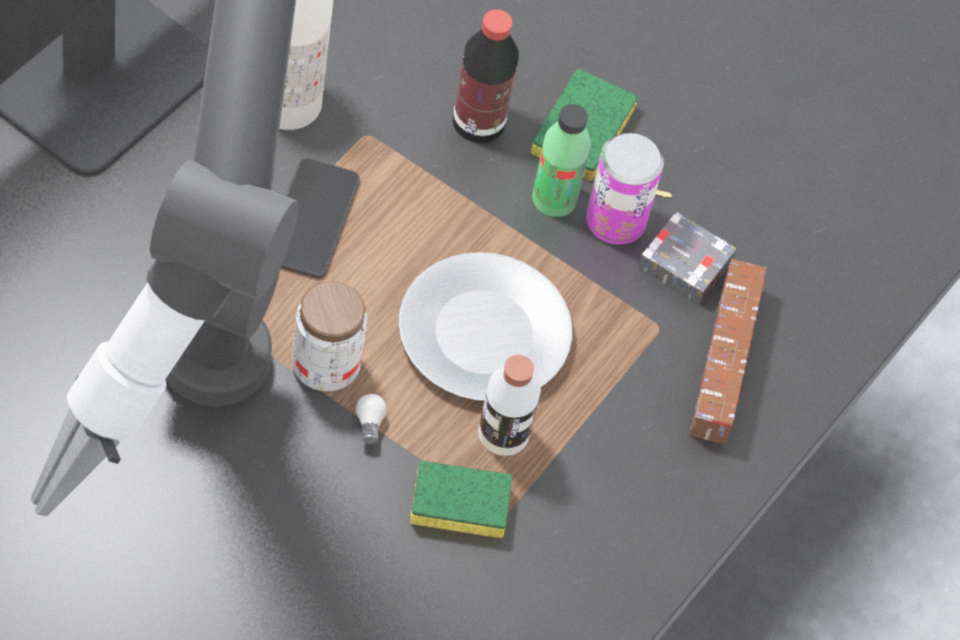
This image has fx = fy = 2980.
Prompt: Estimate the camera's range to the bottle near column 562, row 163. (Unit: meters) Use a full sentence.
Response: Seen from the camera, the bottle near column 562, row 163 lies at a depth of 3.12 m.

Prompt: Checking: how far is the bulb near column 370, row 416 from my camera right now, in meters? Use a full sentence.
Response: The distance from the camera to the bulb near column 370, row 416 comes out to 3.02 m.

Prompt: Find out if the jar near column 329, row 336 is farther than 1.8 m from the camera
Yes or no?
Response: yes

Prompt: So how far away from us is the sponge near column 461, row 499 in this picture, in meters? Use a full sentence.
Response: The depth at the sponge near column 461, row 499 is 2.98 m.

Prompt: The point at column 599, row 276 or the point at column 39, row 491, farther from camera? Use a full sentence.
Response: Comparing how far the point at column 599, row 276 and the point at column 39, row 491 are from the camera, the farther is the point at column 599, row 276.

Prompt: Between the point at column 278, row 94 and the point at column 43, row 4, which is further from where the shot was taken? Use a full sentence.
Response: Ranking the point at column 43, row 4 and the point at column 278, row 94 by depth, the farther comes out as the point at column 43, row 4.

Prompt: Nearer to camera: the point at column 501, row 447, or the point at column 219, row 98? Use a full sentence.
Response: Of the point at column 501, row 447 and the point at column 219, row 98, the lower depth value goes to the point at column 219, row 98.

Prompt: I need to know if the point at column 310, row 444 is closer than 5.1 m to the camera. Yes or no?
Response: yes

